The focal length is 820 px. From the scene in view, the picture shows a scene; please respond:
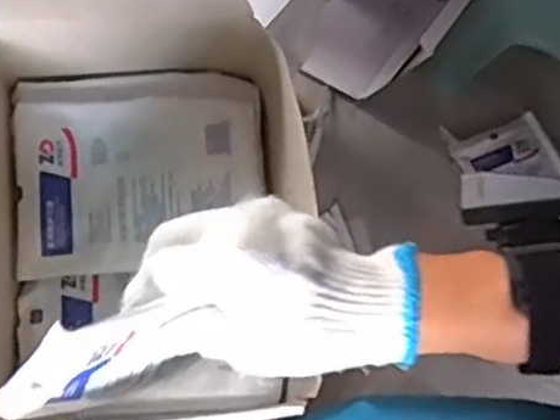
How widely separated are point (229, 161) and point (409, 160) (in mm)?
588

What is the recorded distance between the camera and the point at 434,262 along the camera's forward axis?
0.449 metres

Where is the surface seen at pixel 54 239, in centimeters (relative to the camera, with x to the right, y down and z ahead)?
(-16.4, 2.1, 59.2)

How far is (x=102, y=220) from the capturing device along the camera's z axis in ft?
1.956

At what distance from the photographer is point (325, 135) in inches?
44.34

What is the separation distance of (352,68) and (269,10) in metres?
0.295

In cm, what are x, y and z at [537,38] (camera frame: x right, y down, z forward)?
(29.4, -19.7, 95.6)

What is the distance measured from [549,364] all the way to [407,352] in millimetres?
72

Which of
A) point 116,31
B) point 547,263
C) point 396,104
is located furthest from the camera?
point 396,104

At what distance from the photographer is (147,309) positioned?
42.6 cm

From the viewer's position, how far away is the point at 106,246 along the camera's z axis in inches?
23.36

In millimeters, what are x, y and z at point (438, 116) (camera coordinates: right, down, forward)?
(217, -129, 1142)

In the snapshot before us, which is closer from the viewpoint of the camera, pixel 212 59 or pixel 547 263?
pixel 547 263

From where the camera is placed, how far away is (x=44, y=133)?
603mm

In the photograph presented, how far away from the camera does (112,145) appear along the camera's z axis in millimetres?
611

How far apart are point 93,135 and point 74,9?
0.095 meters

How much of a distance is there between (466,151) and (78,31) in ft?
2.261

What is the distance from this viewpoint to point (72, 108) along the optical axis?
0.609 m

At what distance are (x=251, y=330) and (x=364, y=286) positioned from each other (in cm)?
6.3

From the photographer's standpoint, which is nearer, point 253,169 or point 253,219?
point 253,219

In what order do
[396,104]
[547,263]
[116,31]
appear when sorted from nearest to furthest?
1. [547,263]
2. [116,31]
3. [396,104]

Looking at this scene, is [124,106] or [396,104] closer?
[124,106]

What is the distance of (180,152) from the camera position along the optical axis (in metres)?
0.620
